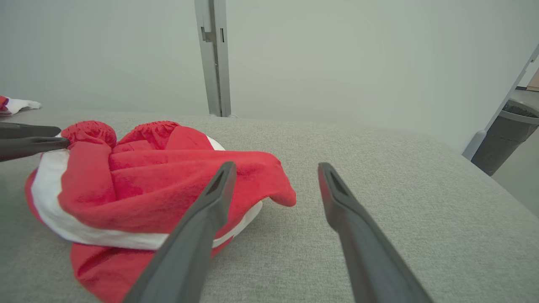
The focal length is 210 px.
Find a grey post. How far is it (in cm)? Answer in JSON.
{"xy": [210, 60], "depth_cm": 63.0}
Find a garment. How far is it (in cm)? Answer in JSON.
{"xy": [147, 180], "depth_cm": 15.9}
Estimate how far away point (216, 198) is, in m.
0.082
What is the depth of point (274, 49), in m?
0.608
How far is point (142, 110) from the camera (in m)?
0.718
